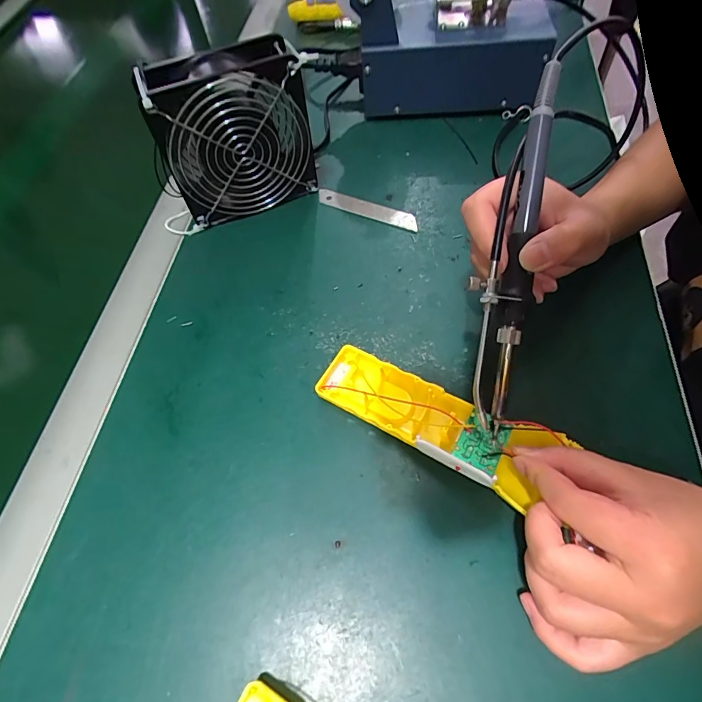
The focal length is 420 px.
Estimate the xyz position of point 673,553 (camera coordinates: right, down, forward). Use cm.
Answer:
(13.2, 8.3, 17.2)

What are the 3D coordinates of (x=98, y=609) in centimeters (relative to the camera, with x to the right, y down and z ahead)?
(-14.8, 15.1, 24.6)

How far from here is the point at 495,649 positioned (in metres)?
0.227

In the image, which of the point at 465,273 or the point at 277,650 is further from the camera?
the point at 465,273

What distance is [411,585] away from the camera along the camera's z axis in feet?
0.797

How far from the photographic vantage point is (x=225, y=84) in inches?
11.79

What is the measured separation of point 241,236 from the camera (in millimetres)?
395

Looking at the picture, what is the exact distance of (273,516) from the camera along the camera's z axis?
0.268 m

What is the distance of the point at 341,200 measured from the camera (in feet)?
1.303

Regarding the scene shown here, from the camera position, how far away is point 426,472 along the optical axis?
0.274m

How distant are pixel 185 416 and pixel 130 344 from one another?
8.5 cm

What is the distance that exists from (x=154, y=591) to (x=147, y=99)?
31.6 cm

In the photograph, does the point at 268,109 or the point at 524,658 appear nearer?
the point at 524,658

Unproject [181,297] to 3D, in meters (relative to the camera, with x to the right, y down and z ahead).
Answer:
(-0.141, -0.045, 0.351)

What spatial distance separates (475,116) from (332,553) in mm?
434

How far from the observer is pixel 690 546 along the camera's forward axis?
0.575 ft

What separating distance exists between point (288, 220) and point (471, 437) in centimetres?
26.3

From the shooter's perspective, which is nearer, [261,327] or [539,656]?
[539,656]

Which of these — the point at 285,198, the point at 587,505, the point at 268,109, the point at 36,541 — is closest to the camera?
the point at 587,505

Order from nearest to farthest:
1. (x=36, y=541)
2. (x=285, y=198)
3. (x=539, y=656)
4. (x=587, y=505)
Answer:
(x=587, y=505) < (x=539, y=656) < (x=36, y=541) < (x=285, y=198)

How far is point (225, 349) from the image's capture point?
0.328m

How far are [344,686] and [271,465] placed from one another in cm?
12.8

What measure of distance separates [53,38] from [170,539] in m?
1.330
